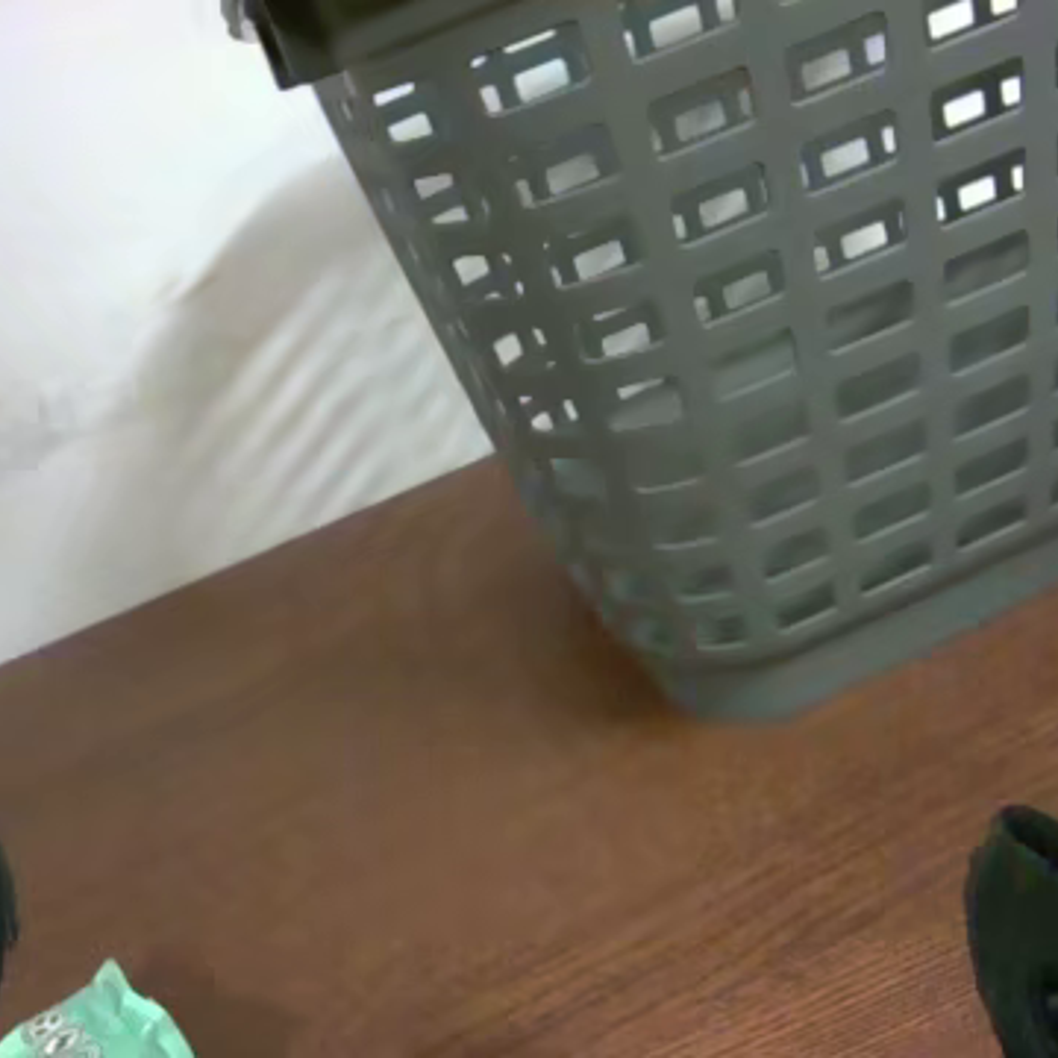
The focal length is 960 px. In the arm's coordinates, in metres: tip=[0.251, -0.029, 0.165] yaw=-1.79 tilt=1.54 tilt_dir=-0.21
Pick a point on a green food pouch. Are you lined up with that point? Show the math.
Green food pouch: at (86, 1018)
Spot straight below the gripper: below the image
Error right in the image ≈ -0.201 m
Error up in the image ≈ 0.131 m
Image right, in the arm's axes = (cos(yaw), sin(yaw)) = (cos(-1.79), sin(-1.79)) = (-0.217, -0.976)
Image up, in the arm's axes = (-sin(yaw), cos(yaw)) = (0.976, -0.217)
Move = error right * image right + error up * image up = -0.201 * (-0.217, -0.976) + 0.131 * (0.976, -0.217) = (0.171, 0.168) m
Goal = tip + move = (0.251, -0.029) + (0.171, 0.168) = (0.422, 0.139) m
Distance to move = sqrt(0.171^2 + 0.168^2) = 0.240 m
Lined up (within 0.02 m)? 0.240 >= 0.02, so no
